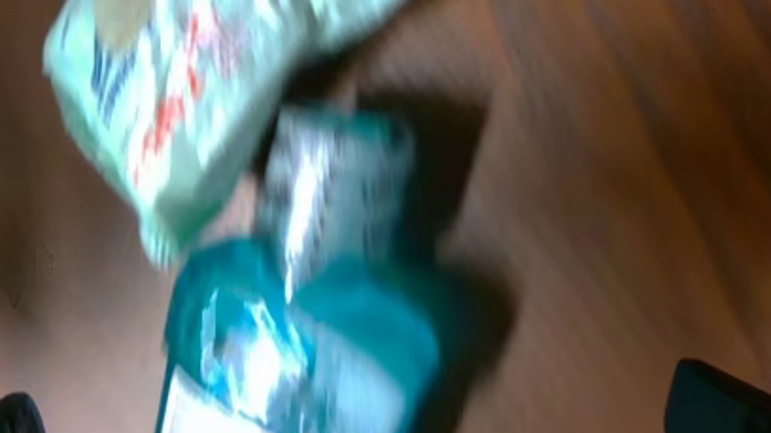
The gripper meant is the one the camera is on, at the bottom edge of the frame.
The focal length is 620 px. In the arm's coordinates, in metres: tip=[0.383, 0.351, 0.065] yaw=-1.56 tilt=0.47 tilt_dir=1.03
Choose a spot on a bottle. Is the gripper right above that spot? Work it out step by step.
Bottle: pixel (301, 333)
Spot straight below the gripper: (423, 322)
Gap right in the image ≈ -0.025 m
Gap up in the image ≈ -0.003 m
Image right, in the arm's axes = (cos(yaw), sin(yaw)) = (cos(-1.56), sin(-1.56)) = (0.011, -1.000)
Image up, in the arm's axes = (-sin(yaw), cos(yaw)) = (1.000, 0.011)
Move = gap right × image right + gap up × image up = -0.025 × (0.011, -1.000) + (-0.003) × (1.000, 0.011) = (-0.003, 0.025) m
New position = tip + move = (0.383, 0.351) + (-0.003, 0.025) = (0.380, 0.376) m
Distance to move = √((-0.003)² + 0.025²) = 0.025 m
Lined up (within 0.02 m)? 0.025 ≥ 0.02, so no
